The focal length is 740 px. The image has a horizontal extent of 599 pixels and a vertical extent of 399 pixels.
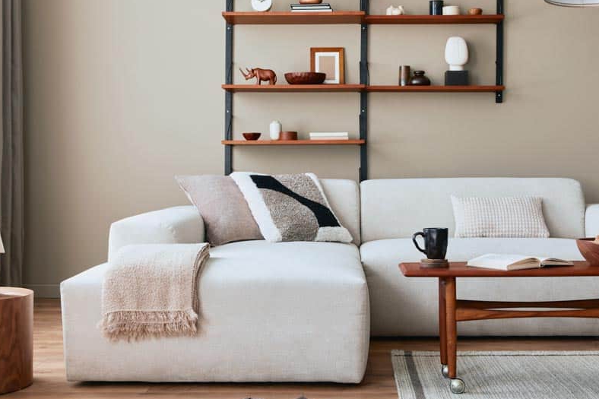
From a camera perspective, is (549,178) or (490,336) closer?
(490,336)

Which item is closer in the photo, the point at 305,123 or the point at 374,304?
the point at 374,304

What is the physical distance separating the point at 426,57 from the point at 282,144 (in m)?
0.99

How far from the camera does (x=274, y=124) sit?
13.8ft

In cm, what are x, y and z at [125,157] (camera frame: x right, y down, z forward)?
(-101, -25, 439)

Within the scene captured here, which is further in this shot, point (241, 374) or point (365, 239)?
point (365, 239)

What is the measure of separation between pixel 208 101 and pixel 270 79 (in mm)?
423

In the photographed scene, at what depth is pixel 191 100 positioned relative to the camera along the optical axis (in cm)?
436

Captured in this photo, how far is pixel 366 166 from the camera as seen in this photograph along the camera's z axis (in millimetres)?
4314

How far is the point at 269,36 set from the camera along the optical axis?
4.33m

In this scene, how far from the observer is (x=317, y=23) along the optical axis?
4.29 metres

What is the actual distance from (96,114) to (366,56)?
5.28ft

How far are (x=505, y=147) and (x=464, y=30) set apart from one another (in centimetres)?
72

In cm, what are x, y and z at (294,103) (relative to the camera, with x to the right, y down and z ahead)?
(-3, -56, 433)

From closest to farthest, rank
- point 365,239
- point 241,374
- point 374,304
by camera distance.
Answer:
point 241,374 → point 374,304 → point 365,239

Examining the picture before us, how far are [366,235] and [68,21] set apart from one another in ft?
7.05

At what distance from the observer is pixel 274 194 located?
360 centimetres

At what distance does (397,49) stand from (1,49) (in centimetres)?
217

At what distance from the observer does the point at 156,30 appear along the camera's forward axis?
436 centimetres

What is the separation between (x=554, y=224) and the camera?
12.5 feet

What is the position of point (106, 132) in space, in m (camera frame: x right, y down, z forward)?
(-1.13, -0.39, 4.39)

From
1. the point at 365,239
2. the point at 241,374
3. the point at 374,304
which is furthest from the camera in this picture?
the point at 365,239

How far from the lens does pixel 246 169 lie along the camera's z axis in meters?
4.35
